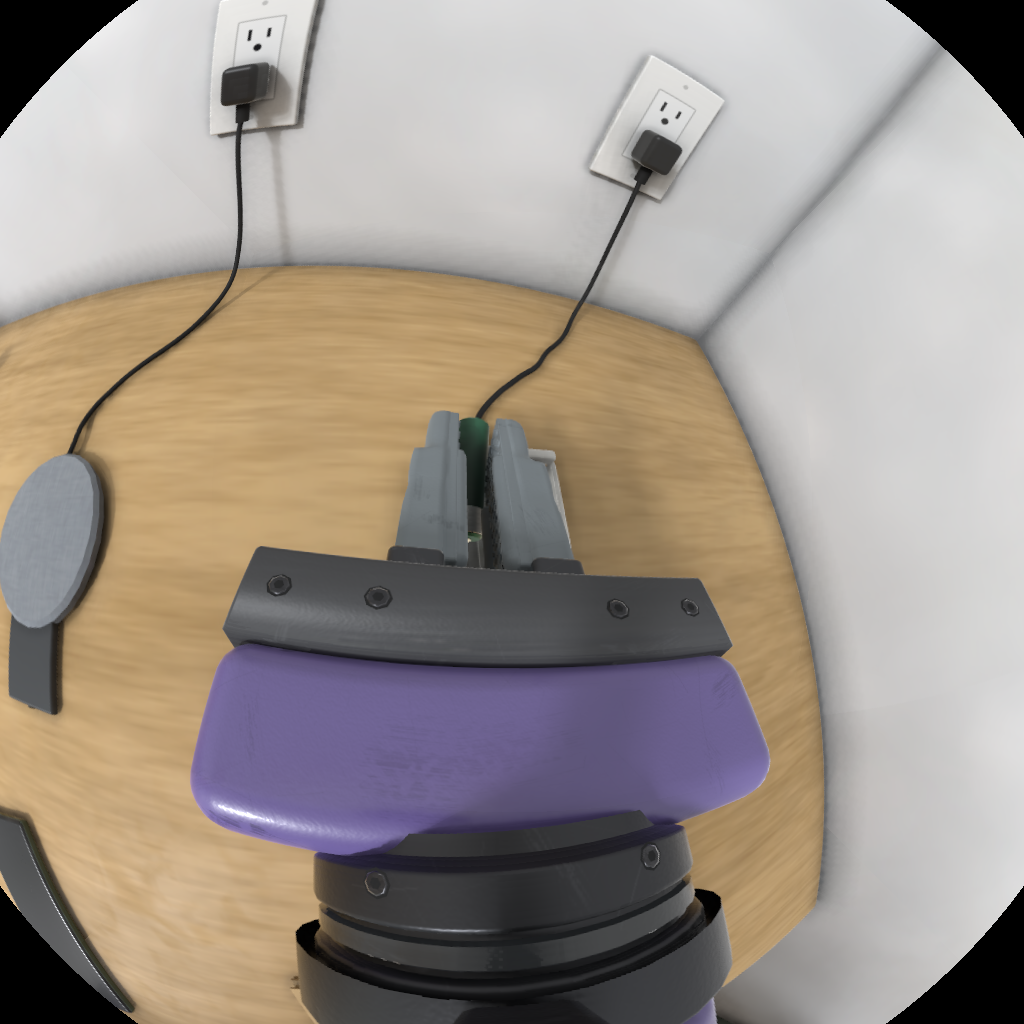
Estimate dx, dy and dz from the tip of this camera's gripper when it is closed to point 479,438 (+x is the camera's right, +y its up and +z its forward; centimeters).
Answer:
(0.3, 0.3, -0.1)

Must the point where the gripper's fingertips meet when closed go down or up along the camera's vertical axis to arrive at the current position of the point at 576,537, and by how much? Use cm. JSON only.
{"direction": "down", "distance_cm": 4.1}

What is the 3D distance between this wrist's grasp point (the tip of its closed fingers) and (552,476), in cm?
6.3

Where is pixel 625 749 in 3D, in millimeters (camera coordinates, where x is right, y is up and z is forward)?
(16, -34, 46)

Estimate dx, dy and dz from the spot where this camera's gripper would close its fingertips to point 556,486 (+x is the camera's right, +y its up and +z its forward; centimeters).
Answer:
(4.0, -1.3, 5.6)

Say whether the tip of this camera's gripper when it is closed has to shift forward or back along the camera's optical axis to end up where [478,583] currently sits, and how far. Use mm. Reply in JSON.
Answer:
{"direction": "back", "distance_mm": 84}

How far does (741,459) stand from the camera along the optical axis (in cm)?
31.3

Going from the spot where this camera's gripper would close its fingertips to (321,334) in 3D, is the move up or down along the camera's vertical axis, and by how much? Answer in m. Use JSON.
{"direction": "up", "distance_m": 0.096}

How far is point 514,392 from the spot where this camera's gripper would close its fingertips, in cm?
11.5

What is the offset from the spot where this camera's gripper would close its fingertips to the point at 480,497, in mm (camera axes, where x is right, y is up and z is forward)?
(4, -21, -5)

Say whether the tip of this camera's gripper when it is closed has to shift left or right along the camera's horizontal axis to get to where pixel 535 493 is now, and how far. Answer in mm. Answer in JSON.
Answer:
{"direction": "right", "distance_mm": 23}

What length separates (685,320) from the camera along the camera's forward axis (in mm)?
368

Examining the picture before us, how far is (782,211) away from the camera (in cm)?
22.0

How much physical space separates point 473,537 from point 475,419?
48 millimetres

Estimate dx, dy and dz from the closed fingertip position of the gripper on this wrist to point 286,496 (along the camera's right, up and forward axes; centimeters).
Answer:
(-10.0, -1.8, 2.3)

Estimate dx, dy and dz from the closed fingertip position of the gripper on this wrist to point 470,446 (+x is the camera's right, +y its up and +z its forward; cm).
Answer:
(0.0, -0.1, -0.3)

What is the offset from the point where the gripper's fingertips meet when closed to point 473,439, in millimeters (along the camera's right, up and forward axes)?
(1, 2, -2)

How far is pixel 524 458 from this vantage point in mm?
122
